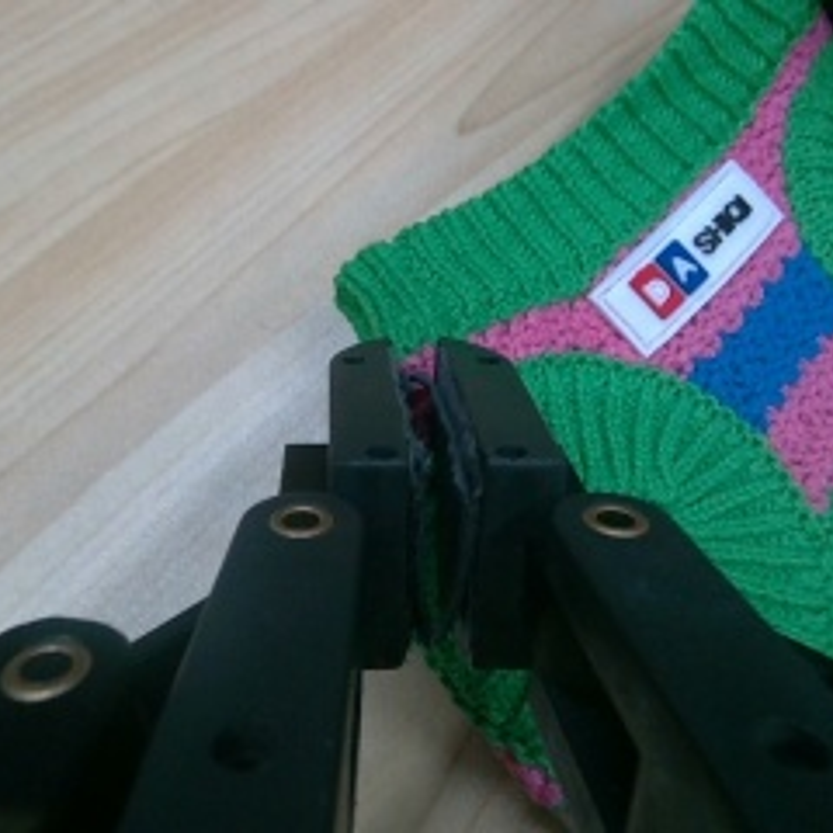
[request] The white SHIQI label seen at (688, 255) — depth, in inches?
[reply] The camera is 4.8 in from the white SHIQI label seen at (688, 255).
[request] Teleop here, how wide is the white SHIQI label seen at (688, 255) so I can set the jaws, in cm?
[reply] 1.3 cm
